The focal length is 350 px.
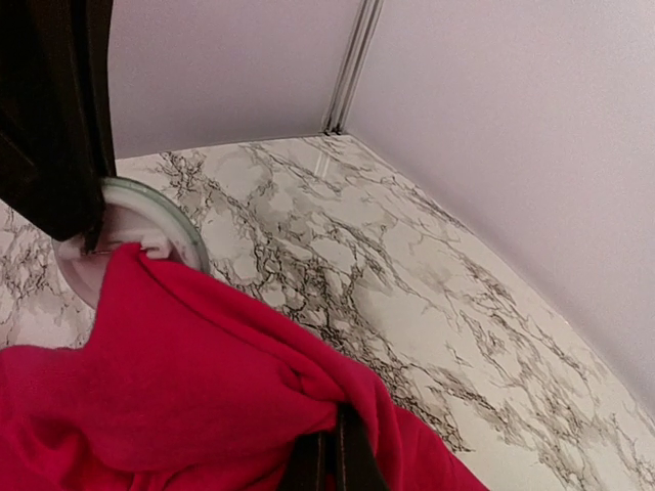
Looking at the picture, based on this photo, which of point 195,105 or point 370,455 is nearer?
point 370,455

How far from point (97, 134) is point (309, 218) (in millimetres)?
371

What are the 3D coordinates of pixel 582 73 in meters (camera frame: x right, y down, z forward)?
(0.350, -0.225, 0.339)

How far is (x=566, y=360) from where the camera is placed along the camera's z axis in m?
0.346

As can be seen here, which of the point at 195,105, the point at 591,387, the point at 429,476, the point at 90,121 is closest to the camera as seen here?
the point at 90,121

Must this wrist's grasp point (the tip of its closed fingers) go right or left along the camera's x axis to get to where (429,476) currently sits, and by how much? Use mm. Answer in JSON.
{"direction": "right", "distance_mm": 77}

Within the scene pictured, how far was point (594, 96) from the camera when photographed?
0.336 metres

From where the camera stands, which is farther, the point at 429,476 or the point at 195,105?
the point at 195,105

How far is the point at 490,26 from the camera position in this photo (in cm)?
42.2

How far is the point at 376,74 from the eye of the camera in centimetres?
62.6

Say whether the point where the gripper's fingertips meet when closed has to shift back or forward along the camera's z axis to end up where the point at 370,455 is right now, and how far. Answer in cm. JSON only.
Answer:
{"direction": "back", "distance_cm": 2.7}

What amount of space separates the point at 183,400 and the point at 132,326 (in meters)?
0.019

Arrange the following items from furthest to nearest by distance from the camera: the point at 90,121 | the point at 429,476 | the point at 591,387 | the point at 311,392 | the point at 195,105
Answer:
the point at 195,105
the point at 591,387
the point at 429,476
the point at 311,392
the point at 90,121

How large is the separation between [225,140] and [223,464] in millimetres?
602

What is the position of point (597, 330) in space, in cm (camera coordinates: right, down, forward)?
(40.2, 12.7, 38.9)

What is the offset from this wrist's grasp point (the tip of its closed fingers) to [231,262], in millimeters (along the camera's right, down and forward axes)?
(-88, -32, 249)

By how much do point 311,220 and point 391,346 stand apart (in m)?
0.183

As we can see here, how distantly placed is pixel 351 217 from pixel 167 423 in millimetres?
398

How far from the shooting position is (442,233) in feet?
1.582

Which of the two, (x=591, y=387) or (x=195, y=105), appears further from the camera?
(x=195, y=105)

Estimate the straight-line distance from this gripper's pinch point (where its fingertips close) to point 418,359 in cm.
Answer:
24.0

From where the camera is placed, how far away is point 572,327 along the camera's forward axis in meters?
0.404

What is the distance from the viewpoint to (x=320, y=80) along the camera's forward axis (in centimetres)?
65.1

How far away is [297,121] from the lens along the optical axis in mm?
681

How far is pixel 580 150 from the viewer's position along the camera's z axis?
1.221 ft

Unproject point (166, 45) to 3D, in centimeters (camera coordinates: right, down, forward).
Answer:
(-22.6, -29.2, 43.3)

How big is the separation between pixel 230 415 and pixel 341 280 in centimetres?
29.4
